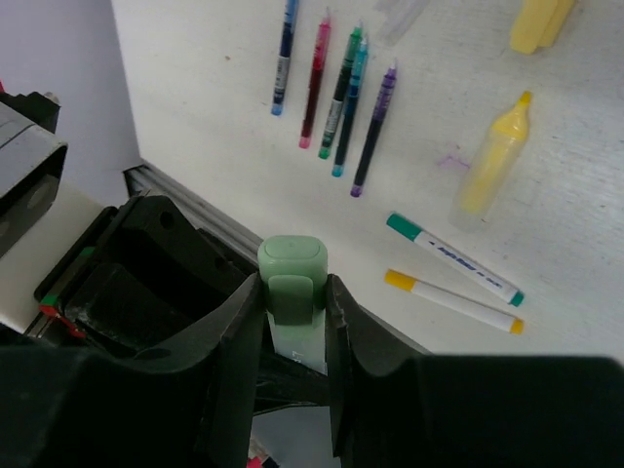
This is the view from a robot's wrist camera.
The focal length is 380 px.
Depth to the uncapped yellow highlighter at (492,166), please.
25 cm, roughly.
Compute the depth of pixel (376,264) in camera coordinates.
About 38 cm.
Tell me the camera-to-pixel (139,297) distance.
About 14 cm from the camera.
